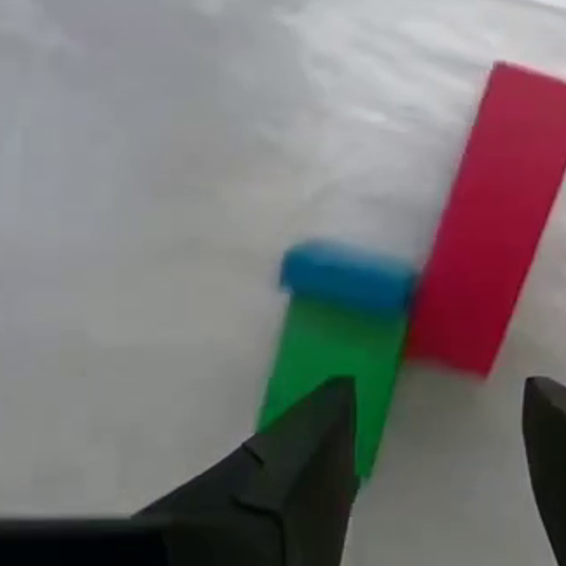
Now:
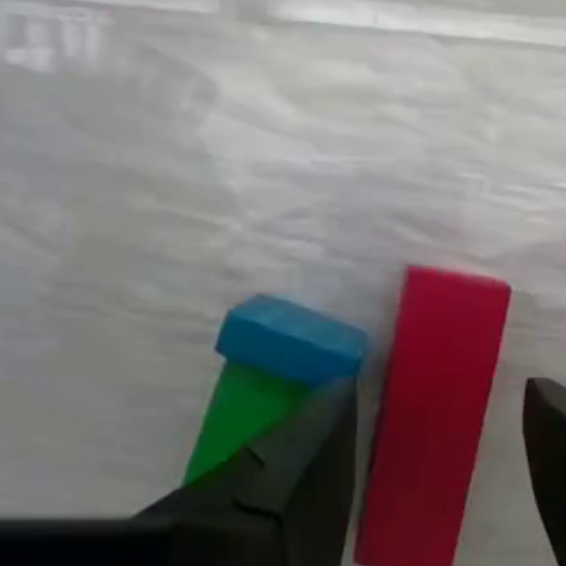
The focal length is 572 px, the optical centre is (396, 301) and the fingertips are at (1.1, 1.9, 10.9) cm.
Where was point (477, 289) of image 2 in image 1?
[560, 91]
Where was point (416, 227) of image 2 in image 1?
[506, 31]
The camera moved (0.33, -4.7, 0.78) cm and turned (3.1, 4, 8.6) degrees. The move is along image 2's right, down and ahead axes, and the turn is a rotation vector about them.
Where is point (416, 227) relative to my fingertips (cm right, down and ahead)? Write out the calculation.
Match in image 1: (506, 31)
Lens distortion: small
With the camera's turn undone = (506, 31) rotated by (-3.1, -4, -8.6) degrees = (425, 60)
Shift in y = 60 − 227 = -167 px
Pixels from centre = 60 − 301 = -241 px
Depth = (focal length × move down − pixels from centre × move ahead) ÷ shift = (572 × (-4.7) − (-241) × 0.78) ÷ (-167) = (-2688.4 − (-187.98)) ÷ (-167) = -2500.42 ÷ (-167) = 15.0 cm
Right of the camera = (x − centre x) × depth ÷ focal length = (416 − 396) × 15.0 ÷ 572 = 0.5 cm
Down from the camera = (y − centre y) × depth ÷ focal length = (227 − 301) × 15.0 ÷ 572 = -1.9 cm
Offset = (right, down, depth) − fingertips = (0.5, -1.9, 15.0) − (1.1, 1.9, 10.9) = (-0.6, -3.8, 4.1) cm
Would the fingertips close on that exact spot? no
